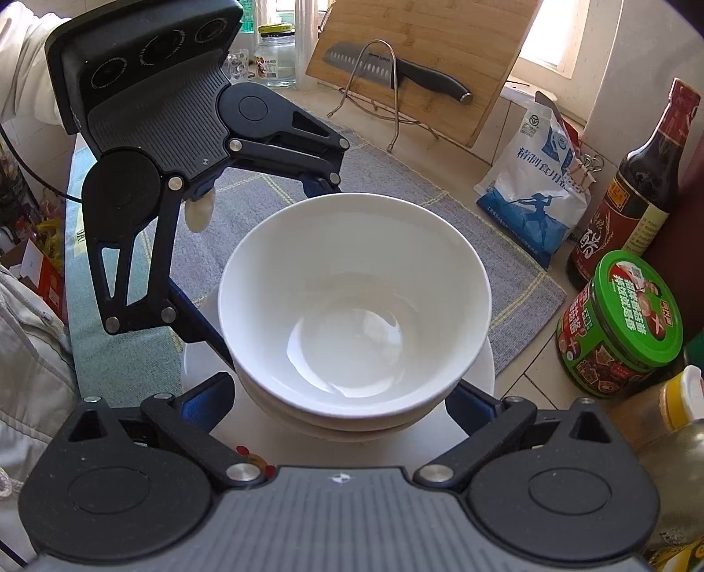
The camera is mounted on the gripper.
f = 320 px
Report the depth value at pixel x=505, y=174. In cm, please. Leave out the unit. 31.7
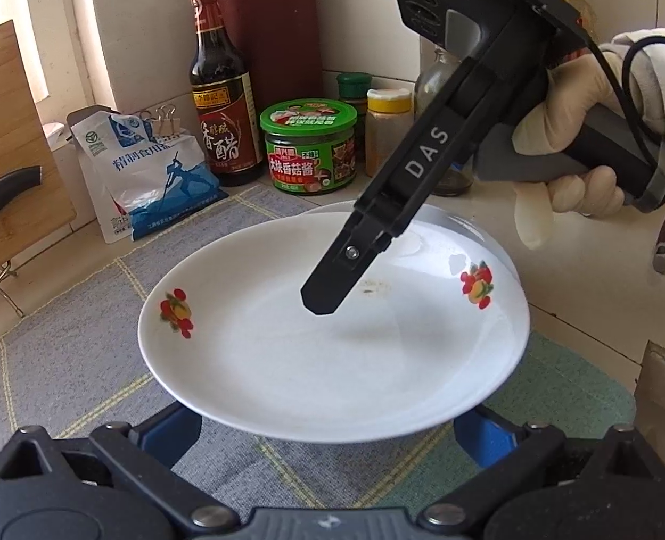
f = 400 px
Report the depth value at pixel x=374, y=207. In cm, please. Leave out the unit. 14.2
